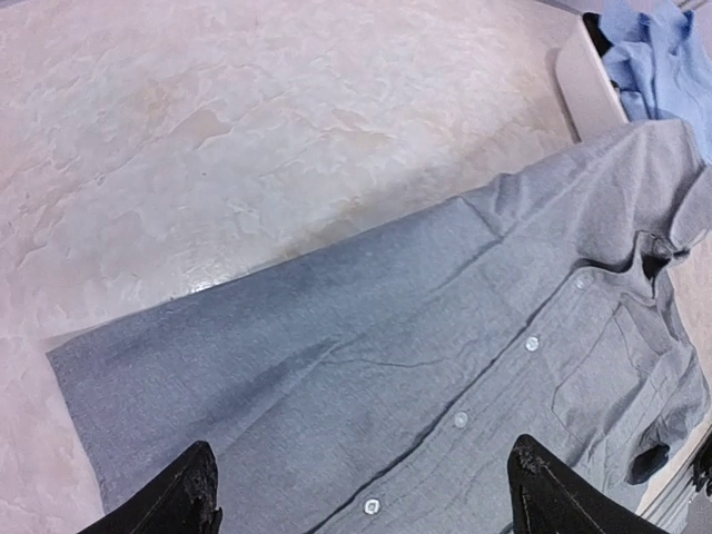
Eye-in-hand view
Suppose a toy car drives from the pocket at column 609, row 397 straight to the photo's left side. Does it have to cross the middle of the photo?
Yes.
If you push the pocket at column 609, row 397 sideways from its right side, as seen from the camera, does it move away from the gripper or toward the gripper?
Toward the gripper.
